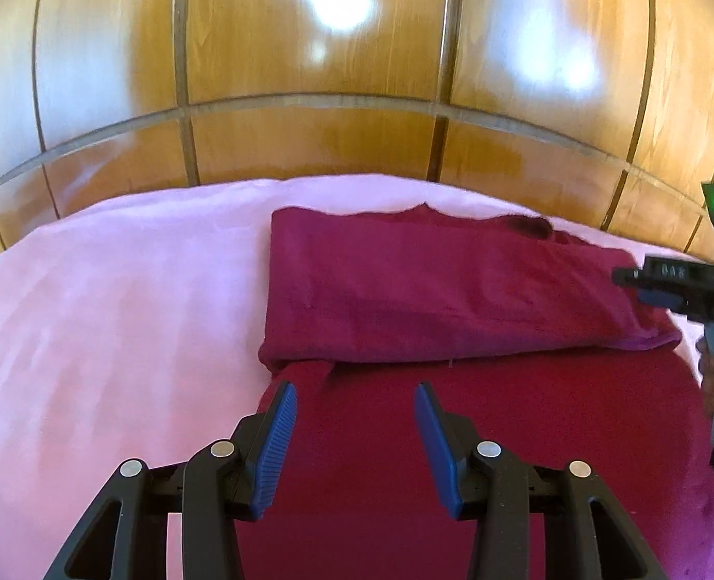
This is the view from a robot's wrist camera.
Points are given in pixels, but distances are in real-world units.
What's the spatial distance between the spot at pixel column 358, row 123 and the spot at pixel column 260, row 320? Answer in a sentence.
I get 326 mm.
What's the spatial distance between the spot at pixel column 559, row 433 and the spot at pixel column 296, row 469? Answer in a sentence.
I get 162 mm.
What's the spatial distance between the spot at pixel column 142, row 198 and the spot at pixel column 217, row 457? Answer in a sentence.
I get 493 mm.
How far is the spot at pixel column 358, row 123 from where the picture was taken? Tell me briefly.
411 mm.
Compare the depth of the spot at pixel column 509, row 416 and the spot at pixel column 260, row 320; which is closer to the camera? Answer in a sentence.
The spot at pixel column 509, row 416 sits closer.
